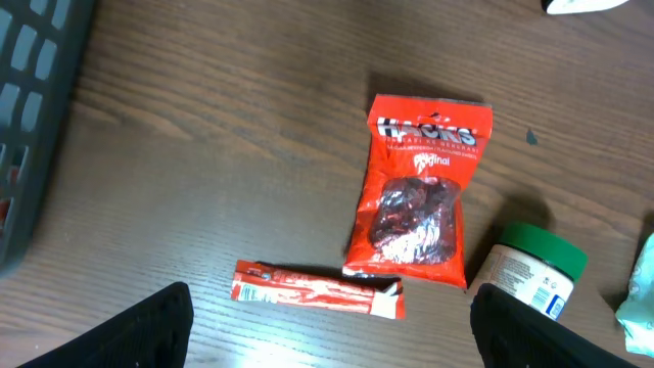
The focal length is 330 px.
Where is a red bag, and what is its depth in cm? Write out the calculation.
Position in the image: (430, 132)
Edges: (405, 274), (434, 99)
Apparent size = sqrt((434 - 405)**2 + (274 - 99)**2) = 177 px
True size ~ 15.1 cm
Depth = focal length * true size / apparent size = 330 * 15.1 / 177 = 28.2 cm
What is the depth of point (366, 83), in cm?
30.2
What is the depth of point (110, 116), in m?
0.273
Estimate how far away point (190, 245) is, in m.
0.284
